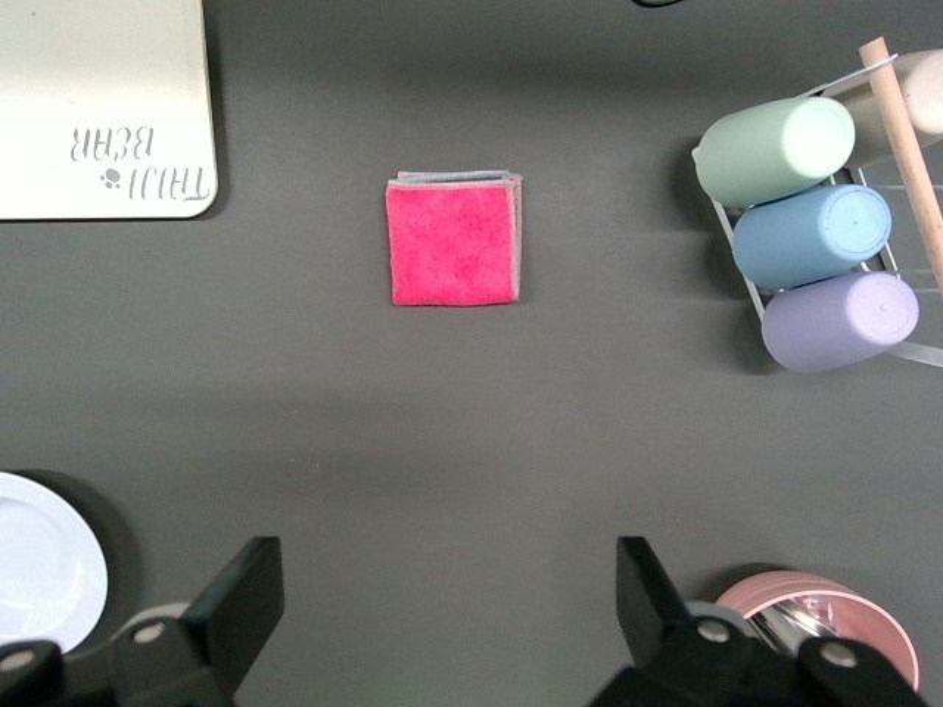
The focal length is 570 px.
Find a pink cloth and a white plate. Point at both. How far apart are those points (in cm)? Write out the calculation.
Pink cloth: pixel (453, 221), depth ≈ 52.6 cm
White plate: pixel (53, 573), depth ≈ 61.3 cm
Difference across the image ≈ 56.7 cm
Depth difference = 61.3 − 52.6 = 8.7 cm
Straight-line distance = √(difference across the image² + depth difference²) = √(56.7² + 8.7²) = 57.4 cm
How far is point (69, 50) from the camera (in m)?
0.525
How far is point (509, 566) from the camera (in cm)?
60.7
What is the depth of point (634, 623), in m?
0.131
